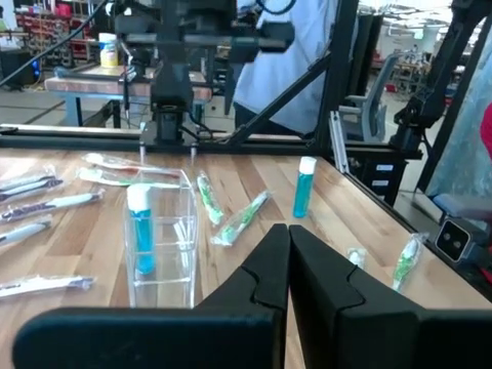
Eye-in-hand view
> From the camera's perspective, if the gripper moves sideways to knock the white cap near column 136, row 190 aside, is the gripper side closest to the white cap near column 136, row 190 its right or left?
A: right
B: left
B
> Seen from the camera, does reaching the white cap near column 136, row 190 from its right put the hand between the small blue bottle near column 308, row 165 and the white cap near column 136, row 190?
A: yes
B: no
A
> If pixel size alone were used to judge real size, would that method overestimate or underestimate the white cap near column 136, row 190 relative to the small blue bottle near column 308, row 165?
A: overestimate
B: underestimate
A
